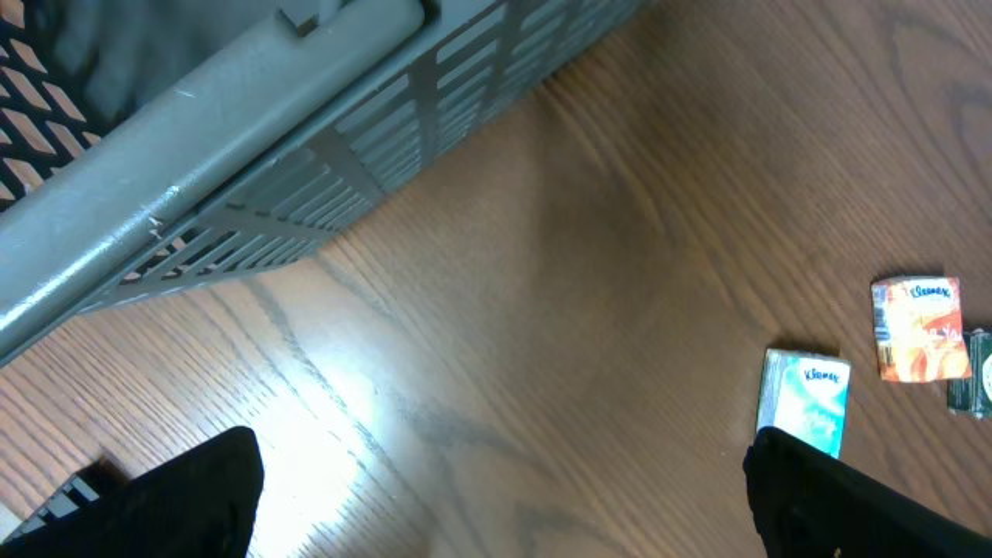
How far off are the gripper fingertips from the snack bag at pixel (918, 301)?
Roughly 396 mm.
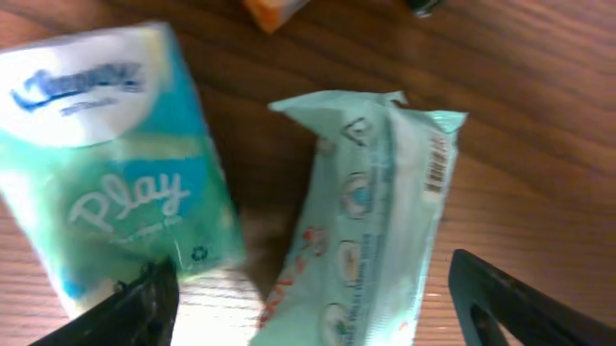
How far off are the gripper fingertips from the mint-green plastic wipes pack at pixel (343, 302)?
Roughly 14 mm.
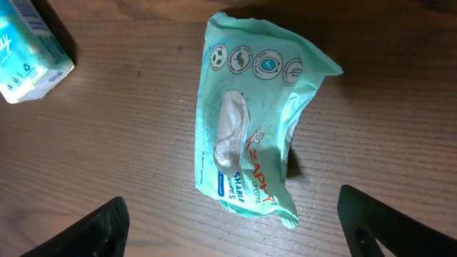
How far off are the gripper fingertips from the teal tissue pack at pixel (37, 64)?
Roughly 163 mm.
